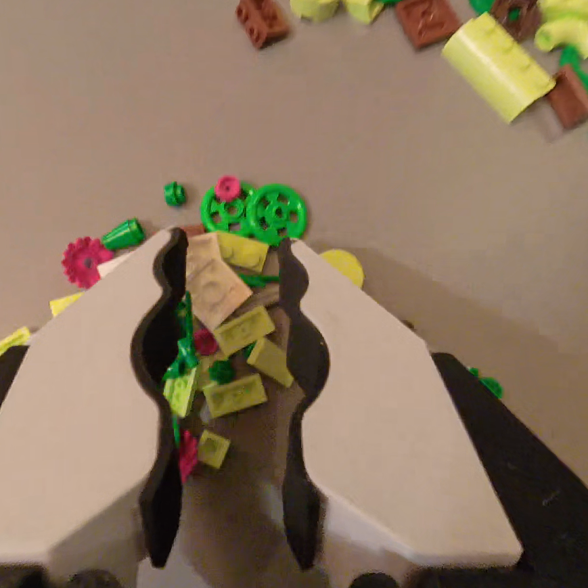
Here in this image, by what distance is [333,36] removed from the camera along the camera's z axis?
181mm

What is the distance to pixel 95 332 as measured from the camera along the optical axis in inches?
3.75

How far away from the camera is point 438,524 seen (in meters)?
0.069

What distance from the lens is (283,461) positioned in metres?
0.152

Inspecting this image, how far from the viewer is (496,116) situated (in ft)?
0.594

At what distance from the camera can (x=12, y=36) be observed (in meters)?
0.169

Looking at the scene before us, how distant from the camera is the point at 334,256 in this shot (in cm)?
16.2

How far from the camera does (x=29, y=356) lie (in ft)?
0.290

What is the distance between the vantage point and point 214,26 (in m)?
0.177
